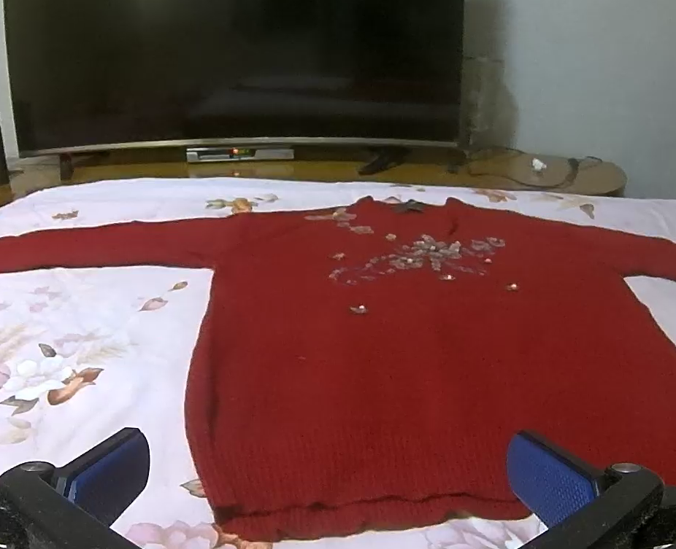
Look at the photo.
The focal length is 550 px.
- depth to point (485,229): 0.7 m.
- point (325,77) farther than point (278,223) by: 0.5 m.
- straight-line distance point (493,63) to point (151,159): 0.9 m.
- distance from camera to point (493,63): 1.3 m.
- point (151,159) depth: 1.4 m.
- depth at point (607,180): 1.3 m.
